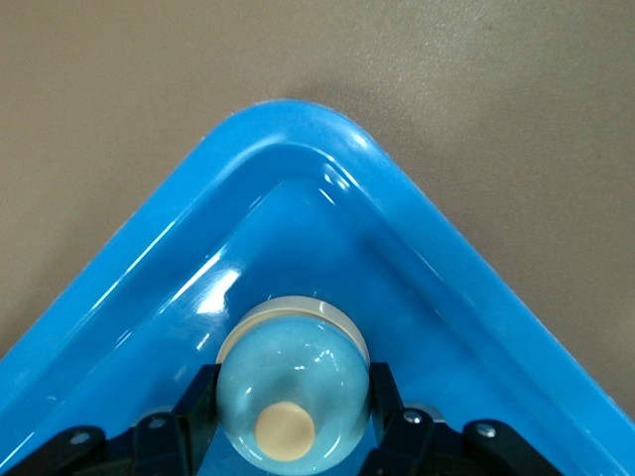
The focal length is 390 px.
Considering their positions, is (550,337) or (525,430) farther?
(525,430)

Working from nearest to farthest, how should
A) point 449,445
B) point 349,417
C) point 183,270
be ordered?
point 449,445 < point 349,417 < point 183,270

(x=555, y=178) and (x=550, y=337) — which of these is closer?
(x=550, y=337)

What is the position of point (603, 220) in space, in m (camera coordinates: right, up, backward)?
(0.107, 0.007, -0.143)

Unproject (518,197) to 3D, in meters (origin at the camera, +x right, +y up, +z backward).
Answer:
(0.075, 0.016, -0.145)

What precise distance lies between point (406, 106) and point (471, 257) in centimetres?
6.3

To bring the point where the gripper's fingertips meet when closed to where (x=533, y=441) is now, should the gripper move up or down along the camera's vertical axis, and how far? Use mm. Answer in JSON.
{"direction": "down", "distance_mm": 22}

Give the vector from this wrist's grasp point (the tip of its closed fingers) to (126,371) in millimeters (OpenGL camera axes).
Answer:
(-74, 2, -3)

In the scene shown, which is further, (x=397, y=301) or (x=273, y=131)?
(x=397, y=301)

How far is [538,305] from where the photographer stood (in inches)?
5.95

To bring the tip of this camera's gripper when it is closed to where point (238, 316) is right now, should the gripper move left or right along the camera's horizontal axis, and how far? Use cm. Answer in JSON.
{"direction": "left", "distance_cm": 2.3}

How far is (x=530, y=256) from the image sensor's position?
148mm

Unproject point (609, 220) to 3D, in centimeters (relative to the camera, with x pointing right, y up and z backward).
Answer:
(10.9, 0.7, -14.3)

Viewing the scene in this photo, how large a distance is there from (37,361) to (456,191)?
16.9 centimetres

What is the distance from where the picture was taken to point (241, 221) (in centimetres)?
15.0

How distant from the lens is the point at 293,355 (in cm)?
12.6

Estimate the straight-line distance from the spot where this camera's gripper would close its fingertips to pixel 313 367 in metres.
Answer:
0.04

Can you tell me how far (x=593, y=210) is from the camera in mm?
143

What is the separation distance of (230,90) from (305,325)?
0.09m

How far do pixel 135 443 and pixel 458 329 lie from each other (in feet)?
0.38

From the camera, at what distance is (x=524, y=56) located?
136 millimetres

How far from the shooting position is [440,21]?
0.450 ft

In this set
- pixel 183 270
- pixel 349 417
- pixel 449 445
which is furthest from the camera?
pixel 183 270

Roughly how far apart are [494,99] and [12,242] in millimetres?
211

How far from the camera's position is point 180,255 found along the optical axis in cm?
14.0

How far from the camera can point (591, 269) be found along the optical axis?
0.15 m

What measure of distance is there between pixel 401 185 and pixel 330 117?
2.9 cm
